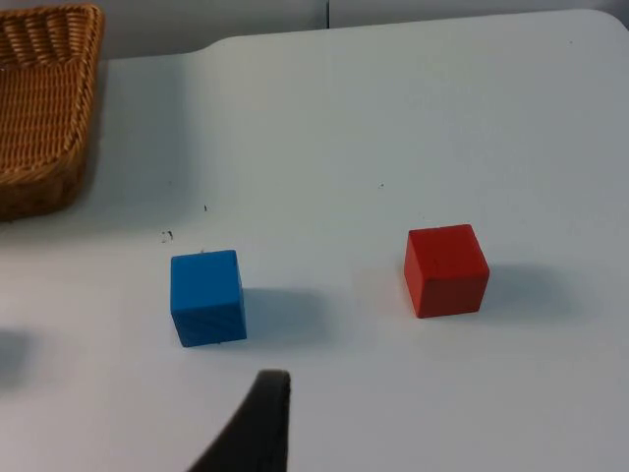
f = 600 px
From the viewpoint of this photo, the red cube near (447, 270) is 42.9 cm away.
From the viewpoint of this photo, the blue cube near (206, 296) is 42.3 cm away.
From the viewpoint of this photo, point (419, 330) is 45.7 cm away.
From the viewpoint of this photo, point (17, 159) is 59.4 cm away.
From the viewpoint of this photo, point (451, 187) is 55.9 cm away.
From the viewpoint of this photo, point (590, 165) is 57.0 cm away.
